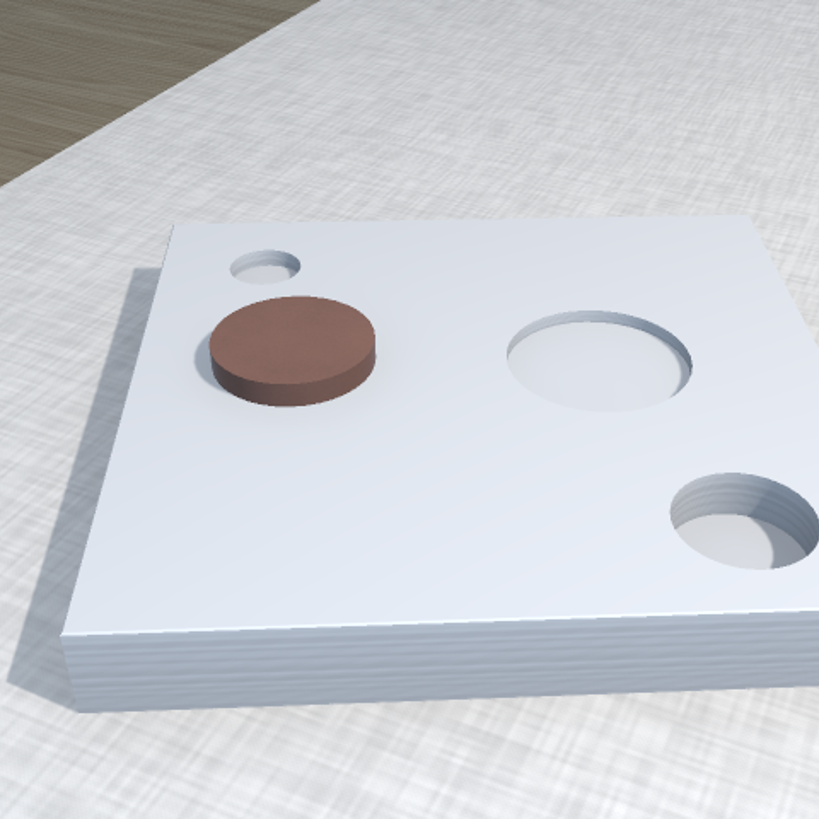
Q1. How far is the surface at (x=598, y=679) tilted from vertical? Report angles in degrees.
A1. 0

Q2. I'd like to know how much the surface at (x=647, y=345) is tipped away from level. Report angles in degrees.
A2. 0

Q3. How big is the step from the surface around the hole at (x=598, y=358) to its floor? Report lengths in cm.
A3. 0.4

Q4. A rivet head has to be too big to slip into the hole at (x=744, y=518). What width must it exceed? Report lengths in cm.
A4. 3.4

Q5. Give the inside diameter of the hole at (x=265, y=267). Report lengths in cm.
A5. 2.1

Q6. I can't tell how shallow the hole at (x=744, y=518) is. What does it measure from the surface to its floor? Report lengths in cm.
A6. 1.3

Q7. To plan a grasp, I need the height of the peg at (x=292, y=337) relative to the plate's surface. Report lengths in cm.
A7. 0.7

